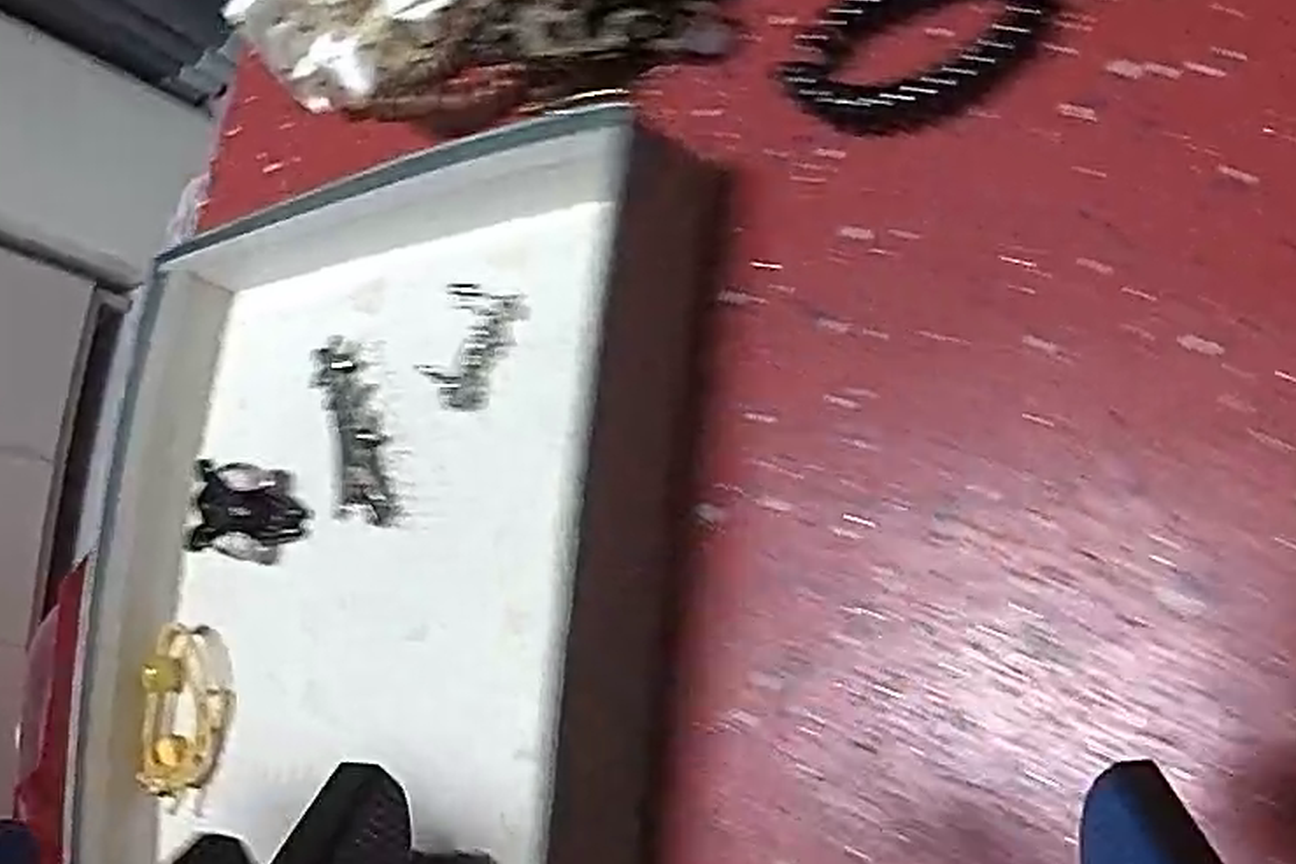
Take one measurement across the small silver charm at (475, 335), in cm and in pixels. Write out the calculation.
Physical span ≈ 3.3 cm
Edges: (452, 409), (491, 289)
Apparent span = √((491 − 452)² + (409 − 289)²) = 126 px
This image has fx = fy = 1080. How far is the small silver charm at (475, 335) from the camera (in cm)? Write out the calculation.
Distance from the camera = focal length × physical span / apparent span = 1080 × 3.3 / 126 = 28.3 cm
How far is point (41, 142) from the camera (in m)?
1.246
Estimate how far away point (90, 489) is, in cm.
147.7
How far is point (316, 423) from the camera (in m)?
0.301
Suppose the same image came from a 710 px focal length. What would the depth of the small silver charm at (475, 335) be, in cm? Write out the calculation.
Distance from the camera = focal length × physical span / apparent span = 710 × 3.3 / 126 = 18.6 cm
